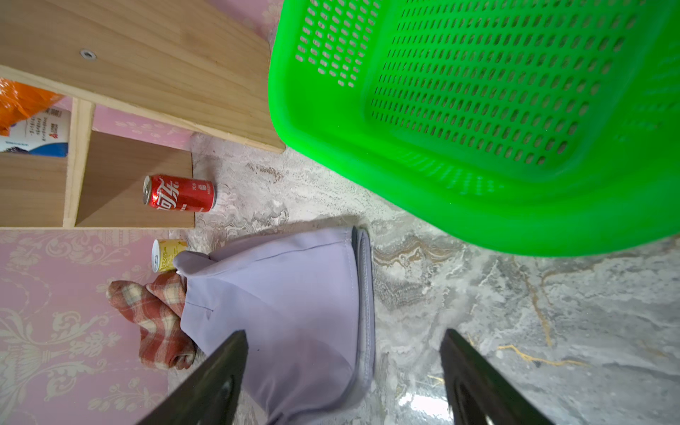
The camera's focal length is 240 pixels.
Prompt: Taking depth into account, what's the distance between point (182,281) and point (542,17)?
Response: 70.7 centimeters

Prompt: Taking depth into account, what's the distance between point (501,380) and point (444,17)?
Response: 24.9 centimeters

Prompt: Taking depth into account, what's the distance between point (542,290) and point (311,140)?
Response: 18.6 centimeters

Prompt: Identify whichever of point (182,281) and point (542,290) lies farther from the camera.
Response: point (182,281)

